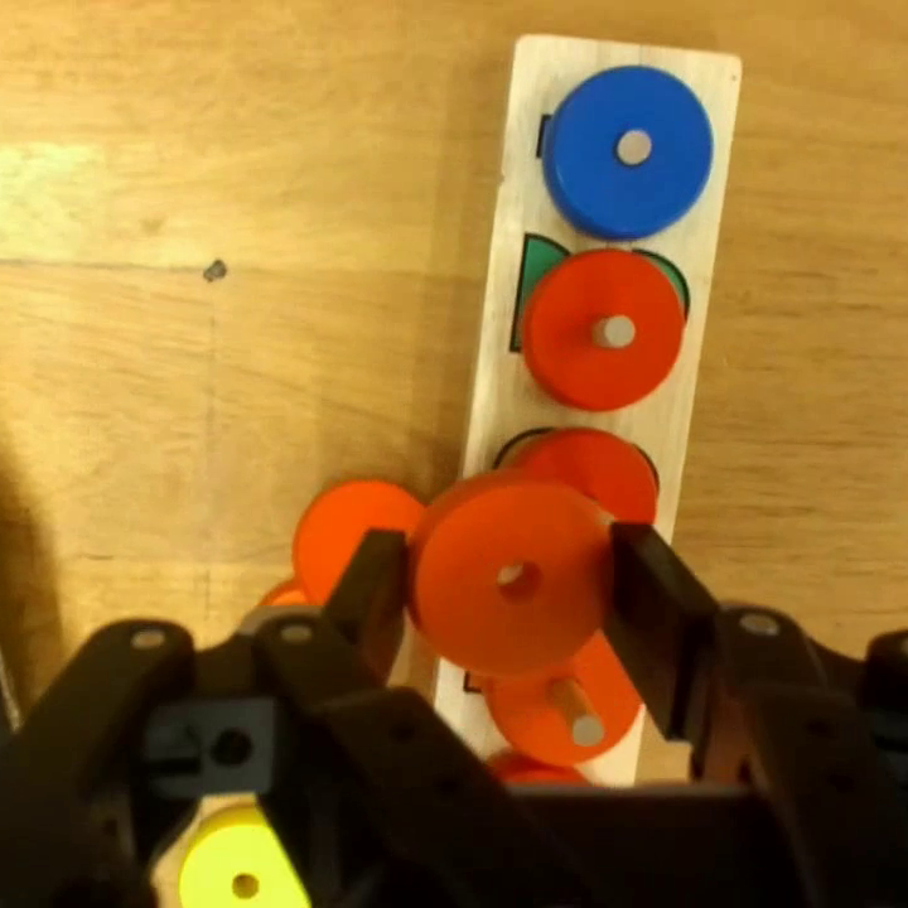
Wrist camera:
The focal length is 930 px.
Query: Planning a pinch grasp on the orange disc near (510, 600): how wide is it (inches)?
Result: roughly 1.3 inches
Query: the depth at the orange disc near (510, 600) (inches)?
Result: roughly 6.2 inches
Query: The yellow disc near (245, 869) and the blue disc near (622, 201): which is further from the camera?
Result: the yellow disc
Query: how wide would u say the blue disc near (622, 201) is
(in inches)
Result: roughly 1.5 inches
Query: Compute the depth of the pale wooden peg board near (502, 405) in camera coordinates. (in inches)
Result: roughly 8.8 inches
